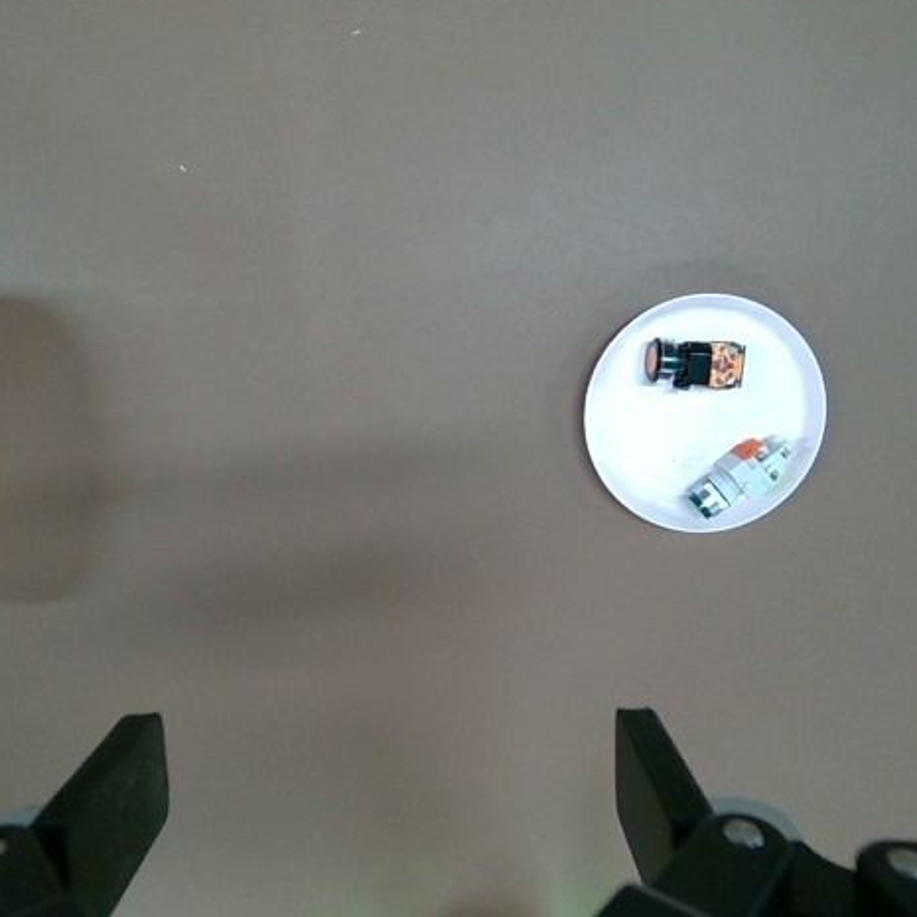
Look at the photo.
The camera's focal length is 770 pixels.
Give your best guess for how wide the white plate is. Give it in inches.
Approx. 7 inches.
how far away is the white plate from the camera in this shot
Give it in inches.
Approx. 24 inches.
